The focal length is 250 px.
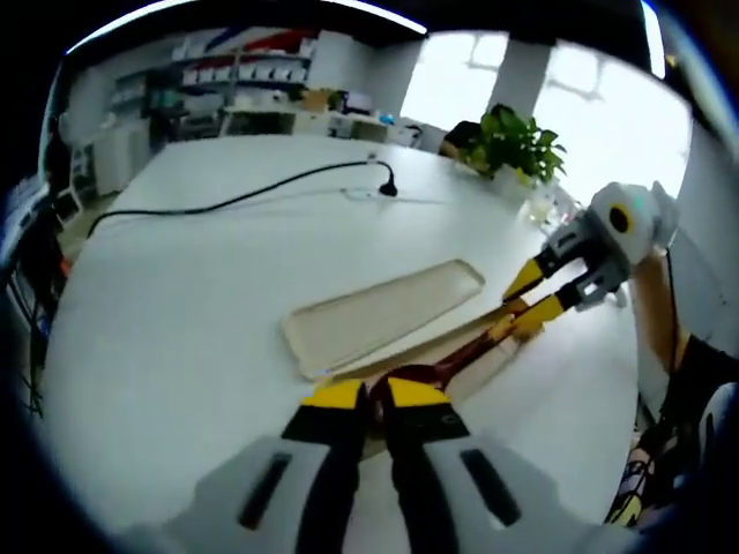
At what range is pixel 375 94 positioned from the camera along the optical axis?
3799mm

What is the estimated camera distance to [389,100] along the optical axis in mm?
3607

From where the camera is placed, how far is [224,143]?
0.306 metres

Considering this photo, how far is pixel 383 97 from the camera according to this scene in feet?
12.073

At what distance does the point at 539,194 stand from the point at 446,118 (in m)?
2.905

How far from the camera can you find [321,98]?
2166 mm

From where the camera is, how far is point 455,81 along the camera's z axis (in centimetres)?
249.6

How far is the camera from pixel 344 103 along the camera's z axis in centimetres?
257.7

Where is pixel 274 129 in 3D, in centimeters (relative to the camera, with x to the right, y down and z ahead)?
(-144.5, -205.7, 276.4)

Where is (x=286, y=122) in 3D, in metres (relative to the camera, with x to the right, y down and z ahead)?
(-1.080, -1.840, 2.367)

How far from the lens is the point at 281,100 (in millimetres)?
2071

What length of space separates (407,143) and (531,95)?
69.19 inches

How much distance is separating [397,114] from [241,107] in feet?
8.853

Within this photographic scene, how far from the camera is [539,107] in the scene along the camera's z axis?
1.722 meters

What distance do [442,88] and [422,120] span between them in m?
0.665

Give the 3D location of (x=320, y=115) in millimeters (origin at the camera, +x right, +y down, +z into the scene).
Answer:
(-618, -1762, 2215)
